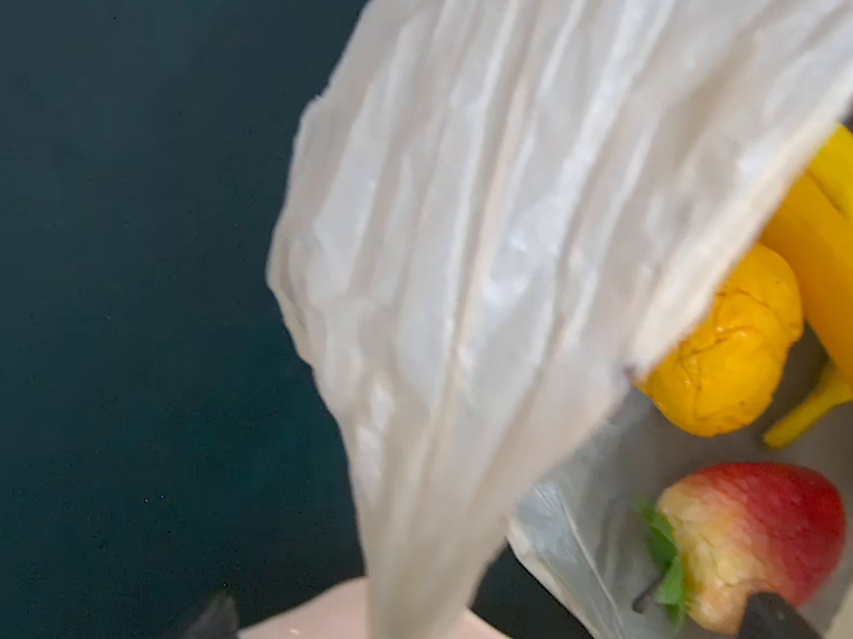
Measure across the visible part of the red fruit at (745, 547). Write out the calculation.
Actual span: about 6.6 cm
Opposite edges: (651, 547), (841, 549)
Span in the image = sqrt((841 - 651)^2 + (549 - 547)^2) = 190 px
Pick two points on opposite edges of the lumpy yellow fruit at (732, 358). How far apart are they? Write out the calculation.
Actual span: about 6.1 cm
Opposite edges: (678, 426), (796, 281)
Span in the image = sqrt((796 - 678)^2 + (426 - 281)^2) = 187 px
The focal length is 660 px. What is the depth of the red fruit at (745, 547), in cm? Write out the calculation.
Distance from the camera = focal length * actual span / span in the image = 660 * 6.6 / 190 = 22.9 cm
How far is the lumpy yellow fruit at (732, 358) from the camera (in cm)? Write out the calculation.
Distance from the camera = focal length * actual span / span in the image = 660 * 6.1 / 187 = 21.5 cm
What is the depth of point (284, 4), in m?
0.294
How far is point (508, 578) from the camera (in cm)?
24.6
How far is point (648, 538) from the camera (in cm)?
24.7
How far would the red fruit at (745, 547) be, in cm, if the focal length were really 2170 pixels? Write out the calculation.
Distance from the camera = focal length * actual span / span in the image = 2170 * 6.6 / 190 = 75.4 cm
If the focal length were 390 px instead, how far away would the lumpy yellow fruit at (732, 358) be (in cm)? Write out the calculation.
Distance from the camera = focal length * actual span / span in the image = 390 * 6.1 / 187 = 12.7 cm
